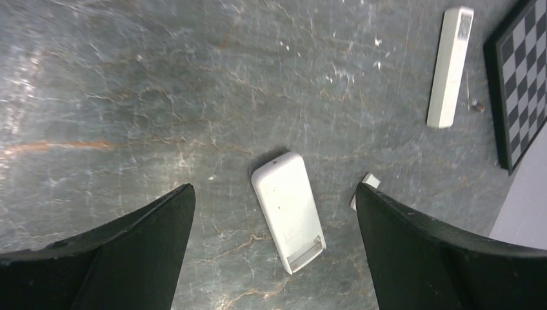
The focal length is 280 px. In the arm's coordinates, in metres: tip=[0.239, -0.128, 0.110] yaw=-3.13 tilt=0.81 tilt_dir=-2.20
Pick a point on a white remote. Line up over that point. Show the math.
White remote: at (280, 180)
Going straight down, the gripper lands at: (210, 151)
Gap right in the image ≈ 0.059 m
Gap up in the image ≈ -0.032 m
Image right, in the arm's axes = (cos(yaw), sin(yaw)) = (cos(-3.13), sin(-3.13)) = (-1.000, -0.012)
Image up, in the arm's axes = (-sin(yaw), cos(yaw)) = (0.012, -1.000)
Move = gap right × image right + gap up × image up = 0.059 × (-1.000, -0.012) + (-0.032) × (0.012, -1.000) = (-0.059, 0.031) m
Goal = tip + move = (0.239, -0.128) + (-0.059, 0.031) = (0.180, -0.097) m
Length of the move = √((-0.059)² + 0.031²) = 0.067 m
Already lined up (within 0.02 m)? 0.067 ≥ 0.02, so no
